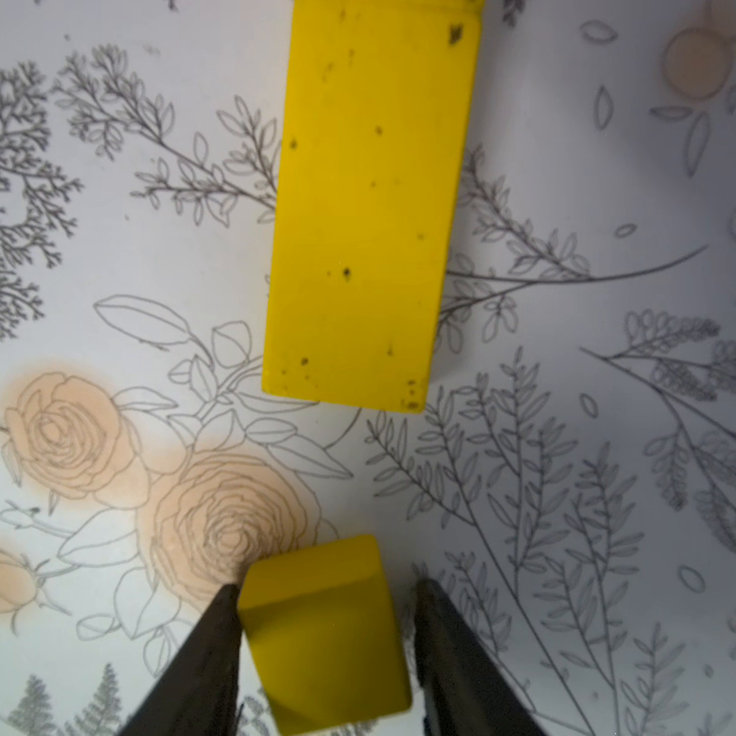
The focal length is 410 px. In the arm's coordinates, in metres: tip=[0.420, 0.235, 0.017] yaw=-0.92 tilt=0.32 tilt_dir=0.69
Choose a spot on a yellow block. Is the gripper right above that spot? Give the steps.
Yellow block: pixel (322, 636)
Going straight down, the gripper lands at: (326, 606)
Gap right in the picture ≈ 0.000 m
Gap up in the picture ≈ 0.003 m
Picture right, in the arm's axes = (cos(yaw), sin(yaw)) = (cos(-0.92), sin(-0.92)) = (0.606, -0.796)
Picture up, in the arm's axes = (-sin(yaw), cos(yaw)) = (0.796, 0.606)
Move = gap right * picture right + gap up * picture up = 0.000 * (0.606, -0.796) + 0.003 * (0.796, 0.606) = (0.002, 0.002) m
Goal = tip + move = (0.420, 0.235) + (0.002, 0.002) = (0.422, 0.237) m
Length of the move = sqrt(0.002^2 + 0.002^2) = 0.003 m
Lined up (within 0.02 m)? 0.003 < 0.02, so yes
